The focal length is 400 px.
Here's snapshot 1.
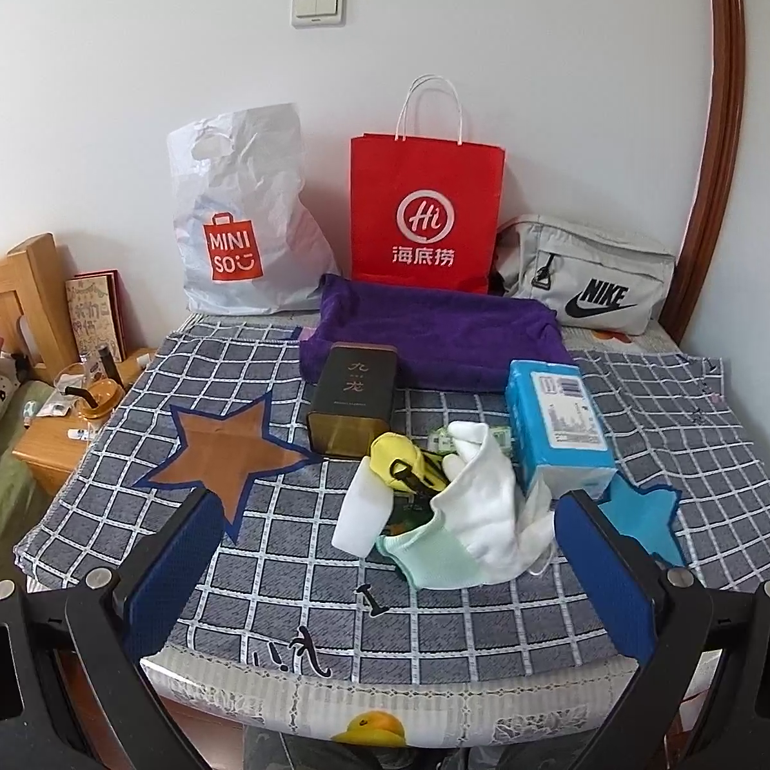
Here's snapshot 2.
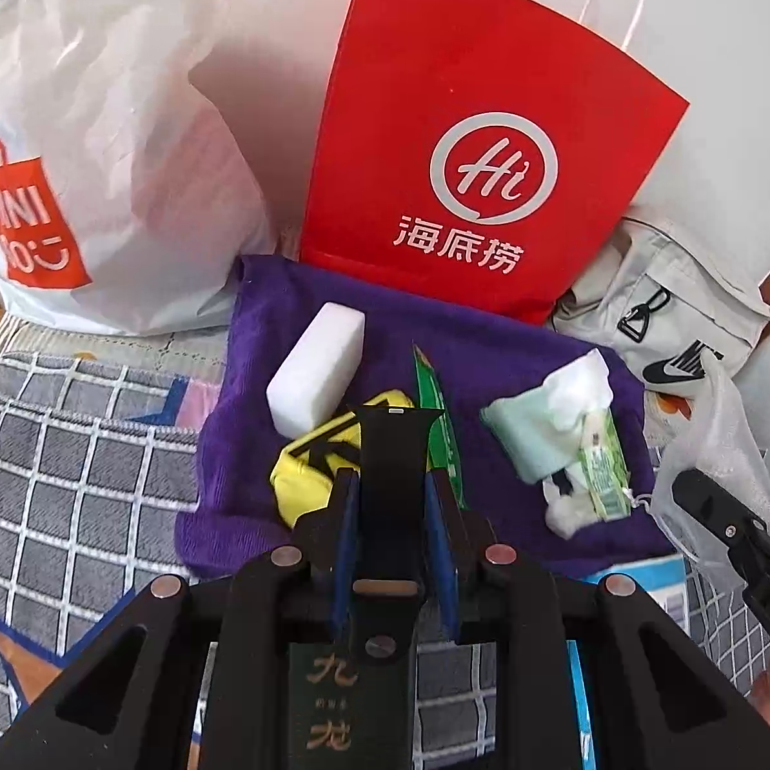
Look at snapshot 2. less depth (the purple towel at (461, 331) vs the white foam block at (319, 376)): The white foam block.
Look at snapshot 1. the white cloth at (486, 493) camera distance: 29.4 centimetres.
